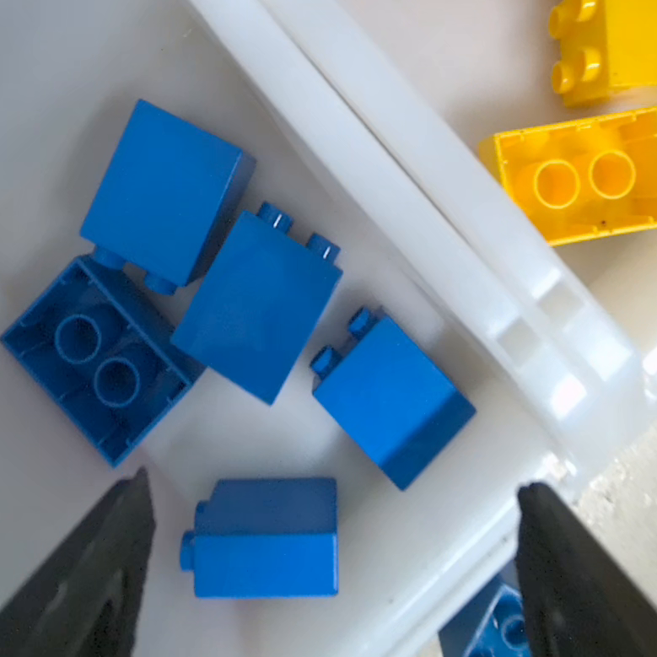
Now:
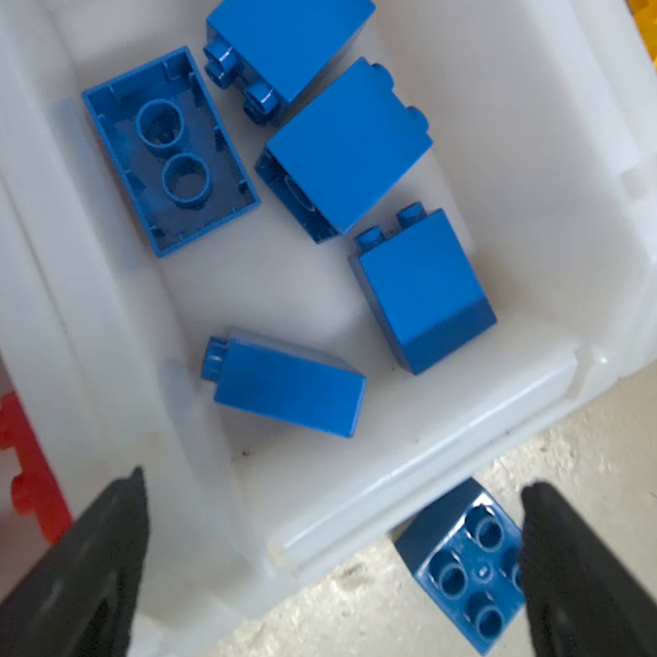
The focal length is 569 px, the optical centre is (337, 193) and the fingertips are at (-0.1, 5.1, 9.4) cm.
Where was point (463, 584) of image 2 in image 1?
out of view
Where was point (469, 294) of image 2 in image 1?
[436, 394]
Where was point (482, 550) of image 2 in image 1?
[512, 649]
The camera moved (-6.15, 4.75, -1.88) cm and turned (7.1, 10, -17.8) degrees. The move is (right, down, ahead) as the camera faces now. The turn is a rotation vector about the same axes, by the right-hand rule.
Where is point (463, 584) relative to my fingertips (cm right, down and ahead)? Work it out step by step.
Same point in image 1: out of view, so can't triangulate
Depth by eye ≈ 16.4 cm
Right of the camera ≈ 3.7 cm
Down from the camera ≈ 10.6 cm
Offset = (right, down, depth) - fingertips = (3.7, 10.6, 16.4) - (-0.1, 5.1, 9.4) = (3.8, 5.5, 7.0) cm
Between the fingers? no
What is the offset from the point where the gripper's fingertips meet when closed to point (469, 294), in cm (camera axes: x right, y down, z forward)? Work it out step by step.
Same point in image 1: (436, 394)
Lens distortion: small
With the camera's turn undone = (436, 394) rotated by (-7.1, -10, 17.8) degrees = (259, 482)
Parallax in x = 259 - 469 = -210 px
Pixels from centre = 259 - 337 = -78 px
Depth = (focal length · move right - pixels from centre · move ahead) / parallax = (569 · (-6.15) - (-78) · (-1.88)) / (-210) = (-3499.35 - 146.64) / (-210) = -3645.99 / (-210) = 17.4 cm
Right of the camera ≈ 4.0 cm
Down from the camera ≈ 2.9 cm
Offset = (right, down, depth) - fingertips = (4.0, 2.9, 17.4) - (-0.1, 5.1, 9.4) = (4.1, -2.2, 8.0) cm
Between the fingers? no
